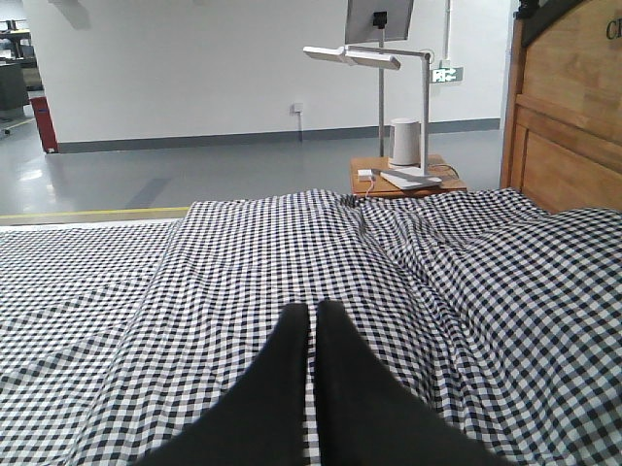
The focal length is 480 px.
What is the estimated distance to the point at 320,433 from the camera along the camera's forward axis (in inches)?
4.01

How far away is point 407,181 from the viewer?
174.0cm

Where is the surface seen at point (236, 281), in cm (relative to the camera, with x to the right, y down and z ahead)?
(-15.1, 12.7, 97.4)

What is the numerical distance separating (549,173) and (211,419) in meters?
1.38

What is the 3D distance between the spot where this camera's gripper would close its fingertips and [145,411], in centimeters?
60.5

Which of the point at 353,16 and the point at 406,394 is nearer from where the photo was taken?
the point at 406,394

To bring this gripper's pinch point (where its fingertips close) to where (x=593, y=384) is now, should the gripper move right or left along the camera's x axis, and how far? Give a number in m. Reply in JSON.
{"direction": "right", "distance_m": 0.344}

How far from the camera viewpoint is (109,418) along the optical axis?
63.4cm

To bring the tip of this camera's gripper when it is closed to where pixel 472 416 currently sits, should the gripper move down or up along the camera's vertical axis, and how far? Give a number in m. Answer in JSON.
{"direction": "down", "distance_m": 0.242}

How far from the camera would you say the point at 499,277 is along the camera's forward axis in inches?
32.58

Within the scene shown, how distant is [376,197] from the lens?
167.7cm

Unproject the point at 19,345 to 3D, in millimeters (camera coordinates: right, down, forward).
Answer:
(-569, 248, 949)

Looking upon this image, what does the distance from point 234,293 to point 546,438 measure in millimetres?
561

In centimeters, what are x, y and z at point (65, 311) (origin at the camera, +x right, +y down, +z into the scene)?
(-53.5, 20.3, 105.8)

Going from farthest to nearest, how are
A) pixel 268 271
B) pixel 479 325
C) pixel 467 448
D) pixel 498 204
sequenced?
pixel 498 204 > pixel 268 271 > pixel 479 325 > pixel 467 448

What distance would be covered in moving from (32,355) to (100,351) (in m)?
0.13

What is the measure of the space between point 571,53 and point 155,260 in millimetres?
1133

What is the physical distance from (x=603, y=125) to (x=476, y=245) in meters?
0.38

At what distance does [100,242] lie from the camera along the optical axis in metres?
1.42

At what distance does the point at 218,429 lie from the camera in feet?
0.21

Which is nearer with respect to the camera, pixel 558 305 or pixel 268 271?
pixel 558 305

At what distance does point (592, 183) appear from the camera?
1.07m

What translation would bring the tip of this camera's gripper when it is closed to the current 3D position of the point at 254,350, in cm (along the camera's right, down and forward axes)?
(-8.7, 17.3, 61.6)

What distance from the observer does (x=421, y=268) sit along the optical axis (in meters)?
1.02

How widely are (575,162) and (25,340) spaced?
1258 millimetres

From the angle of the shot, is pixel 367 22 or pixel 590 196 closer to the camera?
pixel 590 196

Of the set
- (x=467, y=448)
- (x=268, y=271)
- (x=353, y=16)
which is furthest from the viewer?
(x=353, y=16)
